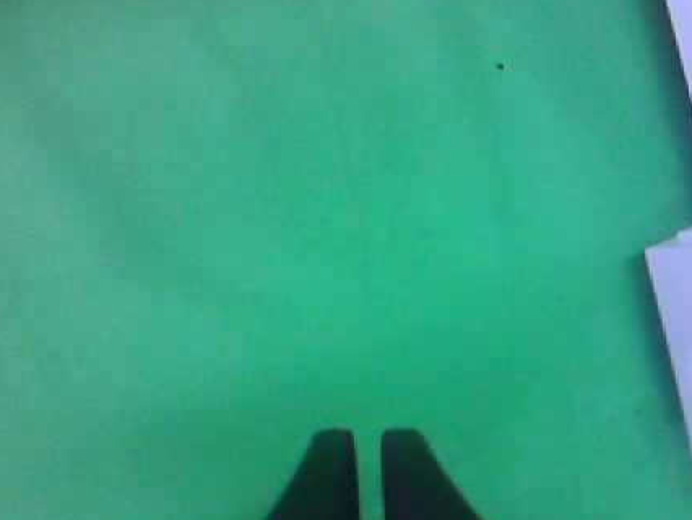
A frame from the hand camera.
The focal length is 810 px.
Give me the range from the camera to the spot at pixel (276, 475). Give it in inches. It's about 10 inches away.
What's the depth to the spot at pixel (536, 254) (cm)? That's 29 centimeters.
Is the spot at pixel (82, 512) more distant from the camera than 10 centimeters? Yes
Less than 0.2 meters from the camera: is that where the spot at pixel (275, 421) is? No
